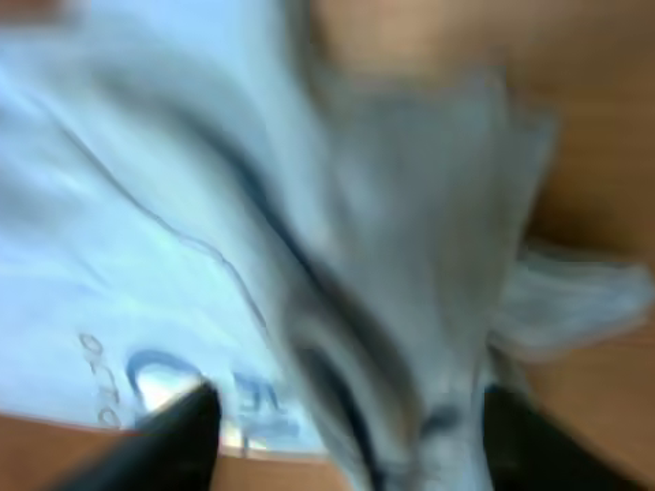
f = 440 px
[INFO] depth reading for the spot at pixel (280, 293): 7 inches
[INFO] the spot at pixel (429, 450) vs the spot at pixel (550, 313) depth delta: 1 inch
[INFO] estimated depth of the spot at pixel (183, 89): 7 inches
